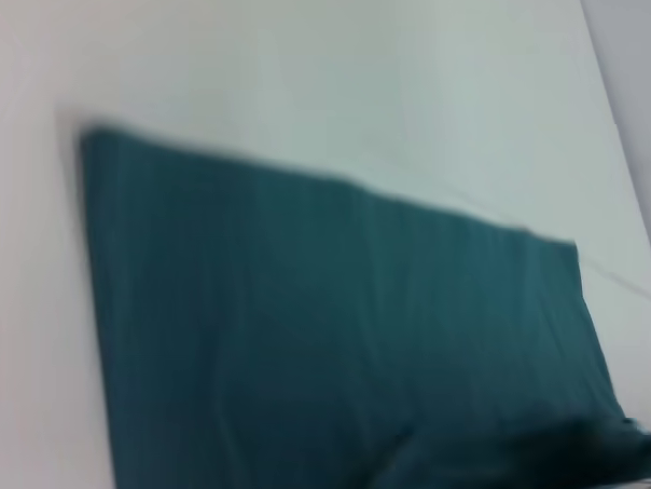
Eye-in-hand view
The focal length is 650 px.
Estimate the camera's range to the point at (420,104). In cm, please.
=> 55.0 cm
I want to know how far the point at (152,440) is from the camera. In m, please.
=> 0.268 m
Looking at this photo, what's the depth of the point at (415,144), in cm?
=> 52.1 cm
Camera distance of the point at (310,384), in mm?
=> 343 mm
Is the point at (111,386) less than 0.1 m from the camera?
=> no
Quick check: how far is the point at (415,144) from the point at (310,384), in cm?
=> 24.7 cm
